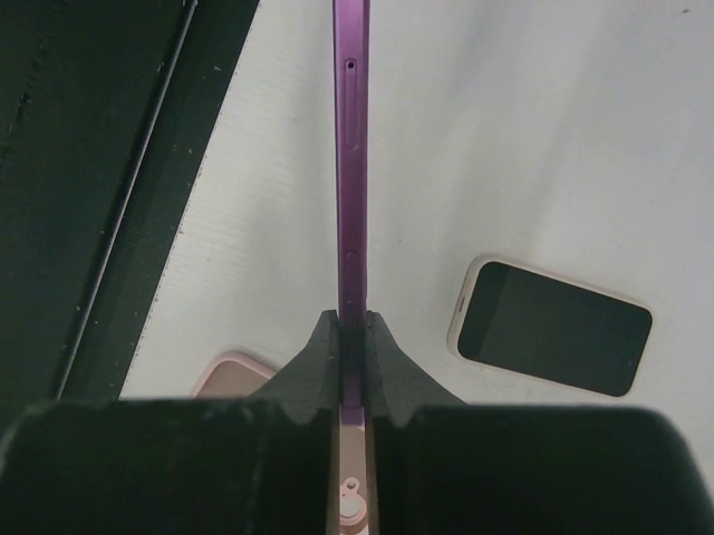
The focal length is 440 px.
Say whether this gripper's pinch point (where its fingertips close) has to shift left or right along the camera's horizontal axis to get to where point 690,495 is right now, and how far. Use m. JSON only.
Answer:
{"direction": "right", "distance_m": 0.024}

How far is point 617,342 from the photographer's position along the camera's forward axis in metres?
0.31

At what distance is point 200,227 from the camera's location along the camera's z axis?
10.42 inches

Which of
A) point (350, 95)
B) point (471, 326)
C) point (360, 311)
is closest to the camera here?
point (350, 95)

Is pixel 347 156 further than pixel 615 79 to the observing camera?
No

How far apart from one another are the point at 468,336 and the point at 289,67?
0.673 ft

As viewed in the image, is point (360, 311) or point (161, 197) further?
point (161, 197)

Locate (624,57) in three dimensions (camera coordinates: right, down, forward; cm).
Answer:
(18.6, -15.1, 30.1)

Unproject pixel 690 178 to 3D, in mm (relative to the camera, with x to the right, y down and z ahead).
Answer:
(247, -70, 320)

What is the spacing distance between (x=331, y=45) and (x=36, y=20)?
0.529 feet

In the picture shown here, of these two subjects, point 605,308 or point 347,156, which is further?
point 605,308

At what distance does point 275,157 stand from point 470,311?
0.525 ft

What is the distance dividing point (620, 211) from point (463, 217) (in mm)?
122

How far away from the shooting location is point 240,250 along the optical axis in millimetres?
270

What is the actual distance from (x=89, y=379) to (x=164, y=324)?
0.06m

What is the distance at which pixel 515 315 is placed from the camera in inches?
11.65

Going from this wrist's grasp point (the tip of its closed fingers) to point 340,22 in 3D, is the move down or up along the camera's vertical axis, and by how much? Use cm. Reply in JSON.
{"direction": "up", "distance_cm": 7.2}

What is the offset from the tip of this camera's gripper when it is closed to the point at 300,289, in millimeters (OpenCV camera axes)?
(-35, -7, 130)

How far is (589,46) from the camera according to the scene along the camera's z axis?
29.5cm

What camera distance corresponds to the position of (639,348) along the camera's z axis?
12.51 inches

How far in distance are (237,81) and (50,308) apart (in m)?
0.17

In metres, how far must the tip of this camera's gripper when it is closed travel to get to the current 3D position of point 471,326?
0.16

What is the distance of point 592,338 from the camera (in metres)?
0.31

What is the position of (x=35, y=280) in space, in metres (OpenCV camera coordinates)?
(-0.187, 0.004, 0.249)

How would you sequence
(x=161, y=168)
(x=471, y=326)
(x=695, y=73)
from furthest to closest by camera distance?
(x=695, y=73), (x=471, y=326), (x=161, y=168)

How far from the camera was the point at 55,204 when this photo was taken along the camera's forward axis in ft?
0.81

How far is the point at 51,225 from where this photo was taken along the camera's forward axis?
24.7cm
